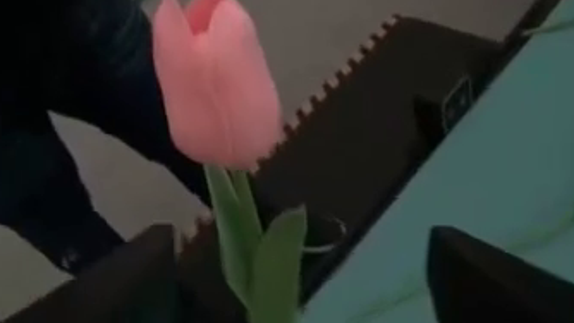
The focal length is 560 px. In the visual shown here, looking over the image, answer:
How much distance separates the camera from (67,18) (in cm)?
73.4

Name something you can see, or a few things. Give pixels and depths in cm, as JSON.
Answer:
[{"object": "pink tulip", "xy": [215, 81], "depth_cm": 13.5}]

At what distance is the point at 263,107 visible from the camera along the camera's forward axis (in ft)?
0.486

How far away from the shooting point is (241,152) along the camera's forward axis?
0.149 metres

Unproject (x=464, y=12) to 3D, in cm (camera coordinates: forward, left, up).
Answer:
(180.8, -56.5, 47.7)

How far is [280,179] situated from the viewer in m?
1.577

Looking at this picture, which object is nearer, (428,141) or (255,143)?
(255,143)

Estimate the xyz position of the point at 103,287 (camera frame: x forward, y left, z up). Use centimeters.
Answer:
(7.6, 2.5, -1.7)

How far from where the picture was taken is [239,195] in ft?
0.559

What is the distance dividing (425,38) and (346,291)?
4.815 ft

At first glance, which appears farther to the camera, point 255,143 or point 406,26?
point 406,26

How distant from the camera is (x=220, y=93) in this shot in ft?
0.449

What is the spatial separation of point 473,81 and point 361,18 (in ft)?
4.840

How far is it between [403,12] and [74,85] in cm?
134.3

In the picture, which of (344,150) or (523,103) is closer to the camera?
(523,103)

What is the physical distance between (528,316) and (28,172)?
822 millimetres

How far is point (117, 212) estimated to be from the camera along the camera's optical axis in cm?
167.7

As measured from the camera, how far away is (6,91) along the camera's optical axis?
27.78 inches
